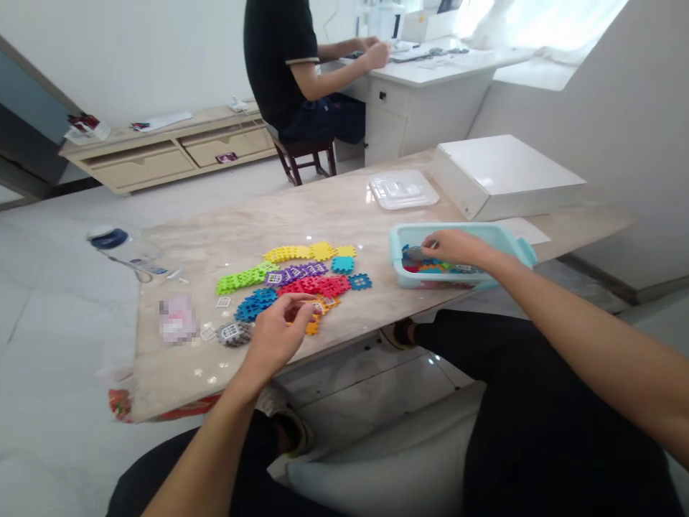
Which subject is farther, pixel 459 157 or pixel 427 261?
pixel 459 157

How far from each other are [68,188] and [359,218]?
111.12 inches

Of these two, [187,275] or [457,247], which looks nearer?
[457,247]

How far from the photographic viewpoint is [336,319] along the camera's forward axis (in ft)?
1.687

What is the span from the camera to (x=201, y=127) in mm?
1328

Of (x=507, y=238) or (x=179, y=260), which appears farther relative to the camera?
(x=179, y=260)

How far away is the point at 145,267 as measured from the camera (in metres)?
0.527

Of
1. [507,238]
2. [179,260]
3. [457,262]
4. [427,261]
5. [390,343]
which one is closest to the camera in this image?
[457,262]

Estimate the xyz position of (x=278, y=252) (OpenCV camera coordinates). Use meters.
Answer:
(-0.185, -0.020, 0.617)

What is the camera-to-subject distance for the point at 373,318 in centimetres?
51.6

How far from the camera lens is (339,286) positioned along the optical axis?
0.540m

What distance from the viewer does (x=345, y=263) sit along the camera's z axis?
1.897ft

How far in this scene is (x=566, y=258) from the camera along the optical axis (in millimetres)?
1136

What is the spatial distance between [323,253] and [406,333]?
39.3 centimetres

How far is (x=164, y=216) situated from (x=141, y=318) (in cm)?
143.5

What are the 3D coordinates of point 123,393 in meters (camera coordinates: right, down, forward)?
(-0.599, 0.488, 0.586)

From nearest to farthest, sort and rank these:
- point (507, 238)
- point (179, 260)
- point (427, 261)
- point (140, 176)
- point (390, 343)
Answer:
1. point (507, 238)
2. point (427, 261)
3. point (179, 260)
4. point (390, 343)
5. point (140, 176)

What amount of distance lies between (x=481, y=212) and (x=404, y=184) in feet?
0.968

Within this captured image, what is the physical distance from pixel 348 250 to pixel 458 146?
545 mm

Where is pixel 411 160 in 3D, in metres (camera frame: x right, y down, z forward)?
(0.270, -0.526, 0.929)

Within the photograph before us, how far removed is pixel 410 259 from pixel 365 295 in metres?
0.160

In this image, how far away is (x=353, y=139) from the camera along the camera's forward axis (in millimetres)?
1161

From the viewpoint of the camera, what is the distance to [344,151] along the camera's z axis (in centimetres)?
182.1
